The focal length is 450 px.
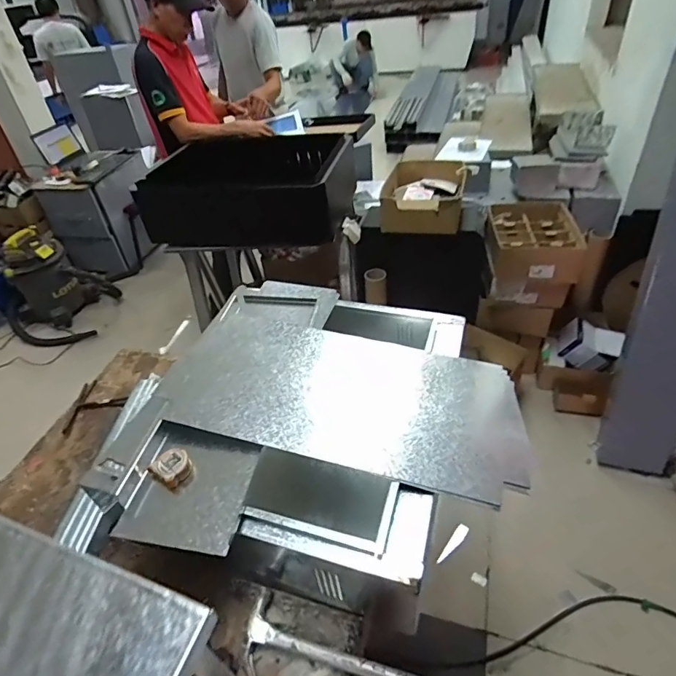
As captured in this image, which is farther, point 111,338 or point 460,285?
point 111,338

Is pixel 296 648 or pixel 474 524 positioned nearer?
pixel 296 648

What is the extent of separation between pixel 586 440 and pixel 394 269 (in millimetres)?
987

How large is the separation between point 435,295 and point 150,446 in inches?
52.57

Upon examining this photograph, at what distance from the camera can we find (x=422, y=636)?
1394 mm

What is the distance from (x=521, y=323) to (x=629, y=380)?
16.66 inches

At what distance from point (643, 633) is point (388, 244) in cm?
144.6

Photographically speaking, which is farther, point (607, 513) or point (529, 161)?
point (529, 161)

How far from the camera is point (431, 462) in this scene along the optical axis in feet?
2.536

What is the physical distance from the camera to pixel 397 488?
0.741 metres

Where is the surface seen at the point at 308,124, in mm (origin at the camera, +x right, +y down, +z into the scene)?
(-150, -1082, 2229)

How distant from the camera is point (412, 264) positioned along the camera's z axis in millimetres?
1797

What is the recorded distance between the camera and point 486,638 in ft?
4.465

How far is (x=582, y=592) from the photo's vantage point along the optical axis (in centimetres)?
141.9

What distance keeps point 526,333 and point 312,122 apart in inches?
56.72

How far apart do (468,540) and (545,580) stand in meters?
0.247

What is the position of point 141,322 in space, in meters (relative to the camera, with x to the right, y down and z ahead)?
(-1.173, -0.098, 2.662)

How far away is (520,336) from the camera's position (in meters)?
1.882

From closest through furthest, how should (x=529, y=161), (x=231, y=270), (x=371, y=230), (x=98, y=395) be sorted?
(x=98, y=395) < (x=371, y=230) < (x=529, y=161) < (x=231, y=270)

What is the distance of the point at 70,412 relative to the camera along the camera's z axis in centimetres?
121.5

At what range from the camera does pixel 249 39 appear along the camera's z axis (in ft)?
6.980

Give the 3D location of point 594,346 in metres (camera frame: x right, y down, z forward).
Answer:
(1.054, 0.031, 1.872)

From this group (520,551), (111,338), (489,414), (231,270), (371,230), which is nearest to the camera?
(489,414)
